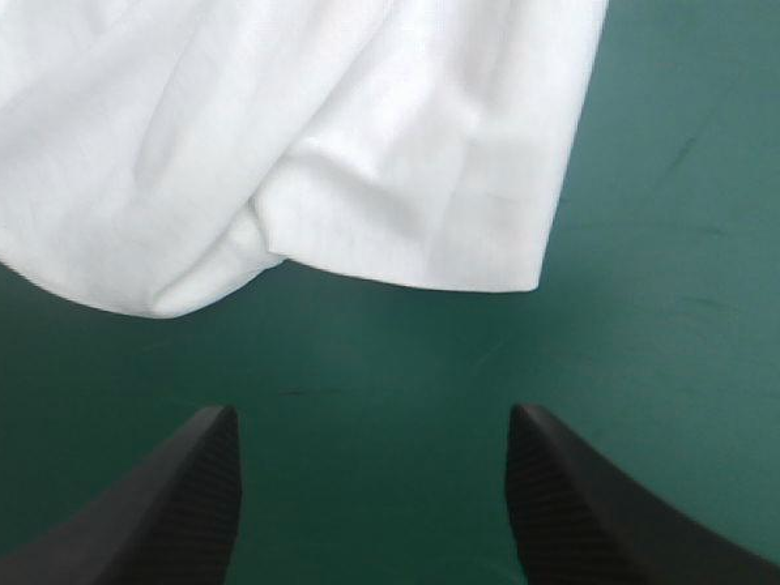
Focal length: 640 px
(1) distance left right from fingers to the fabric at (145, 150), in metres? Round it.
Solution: Left: 0.07 metres
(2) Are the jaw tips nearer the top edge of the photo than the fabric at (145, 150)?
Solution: No
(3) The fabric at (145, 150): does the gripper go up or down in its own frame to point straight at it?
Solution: Up
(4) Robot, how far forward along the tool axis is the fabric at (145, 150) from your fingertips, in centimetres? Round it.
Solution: 11 centimetres
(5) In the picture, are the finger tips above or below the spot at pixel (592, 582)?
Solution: Above
